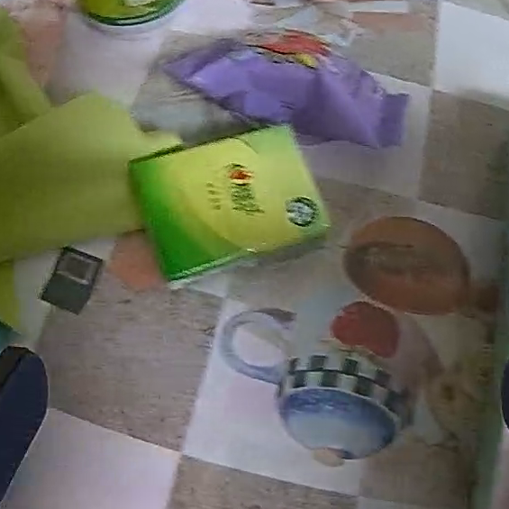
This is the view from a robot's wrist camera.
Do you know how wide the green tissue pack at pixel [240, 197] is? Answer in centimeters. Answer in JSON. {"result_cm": 6.4}
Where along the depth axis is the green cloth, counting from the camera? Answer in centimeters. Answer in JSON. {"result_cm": 18.7}
